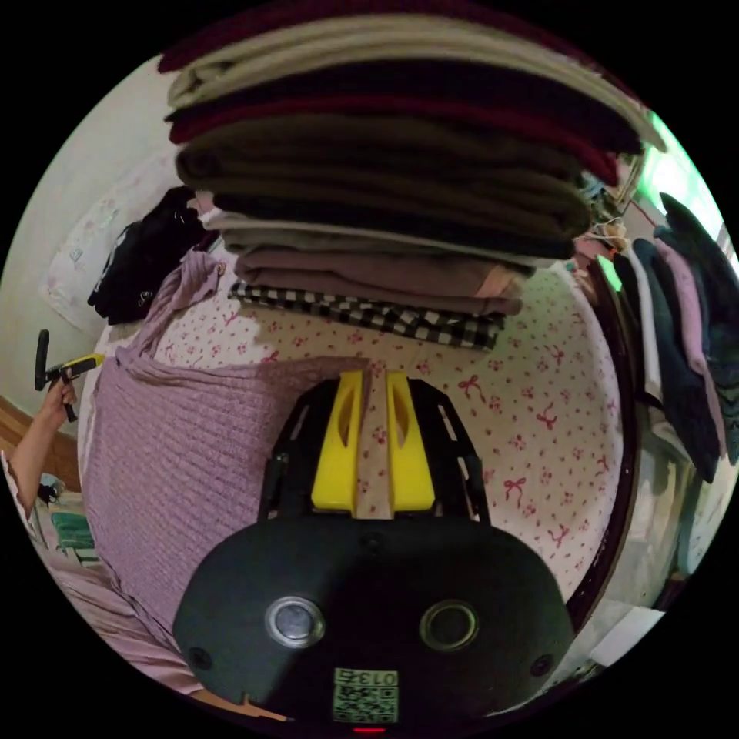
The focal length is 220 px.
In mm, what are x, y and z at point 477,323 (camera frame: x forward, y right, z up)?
(247, 134, 65)

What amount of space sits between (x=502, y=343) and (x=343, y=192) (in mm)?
263

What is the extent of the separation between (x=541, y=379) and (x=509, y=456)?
11.9 cm

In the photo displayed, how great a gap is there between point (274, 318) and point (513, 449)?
1.234 ft

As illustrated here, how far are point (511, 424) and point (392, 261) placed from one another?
232 mm

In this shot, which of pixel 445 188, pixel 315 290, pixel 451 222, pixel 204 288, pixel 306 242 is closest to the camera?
pixel 445 188

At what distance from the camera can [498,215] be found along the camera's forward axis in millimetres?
125

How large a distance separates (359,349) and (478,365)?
0.156m

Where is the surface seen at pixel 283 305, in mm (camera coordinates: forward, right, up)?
(297, -129, 104)

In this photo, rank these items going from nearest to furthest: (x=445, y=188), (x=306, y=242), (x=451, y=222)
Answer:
(x=445, y=188) → (x=451, y=222) → (x=306, y=242)

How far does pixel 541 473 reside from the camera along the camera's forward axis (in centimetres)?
19.4

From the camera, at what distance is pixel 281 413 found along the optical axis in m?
0.245

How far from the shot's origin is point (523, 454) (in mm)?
207

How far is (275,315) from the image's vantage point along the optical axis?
31.3 cm

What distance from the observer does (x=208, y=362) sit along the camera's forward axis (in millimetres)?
289

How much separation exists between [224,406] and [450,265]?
332 mm

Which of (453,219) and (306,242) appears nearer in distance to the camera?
(453,219)

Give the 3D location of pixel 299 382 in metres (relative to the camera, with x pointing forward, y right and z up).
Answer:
(0.255, -0.086, -0.008)

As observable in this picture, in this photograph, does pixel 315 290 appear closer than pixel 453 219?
No

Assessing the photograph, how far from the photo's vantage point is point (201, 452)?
0.233 meters

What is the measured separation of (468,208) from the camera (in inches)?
5.06

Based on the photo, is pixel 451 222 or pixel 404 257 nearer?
pixel 451 222

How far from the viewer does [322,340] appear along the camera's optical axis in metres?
0.287
